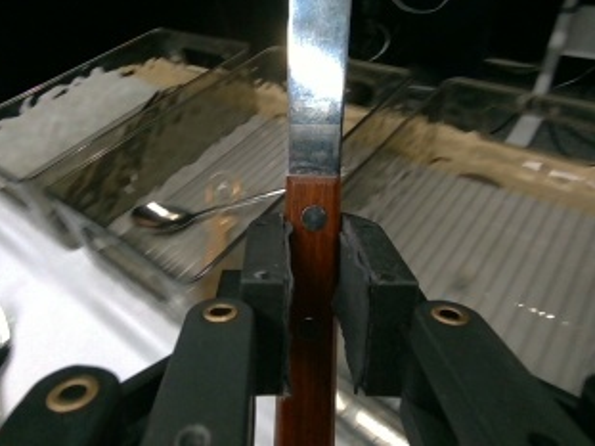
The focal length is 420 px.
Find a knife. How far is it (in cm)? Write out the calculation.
Location: (316, 360)
Endpoints: (286, 215), (340, 217)
Span in the image = √((340 - 286)² + (217 - 215)²) = 54 px
Actual span ≈ 1.2 cm
Distance from the camera = focal length · actual span / span in the image = 420 · 1.2 / 54 = 9.3 cm
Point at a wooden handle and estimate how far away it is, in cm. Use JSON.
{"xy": [305, 412], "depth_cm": 8.9}
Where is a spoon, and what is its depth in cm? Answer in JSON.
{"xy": [161, 217], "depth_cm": 34.1}
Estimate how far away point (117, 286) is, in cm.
31.4
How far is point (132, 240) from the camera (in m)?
0.350
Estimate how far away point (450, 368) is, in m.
0.055
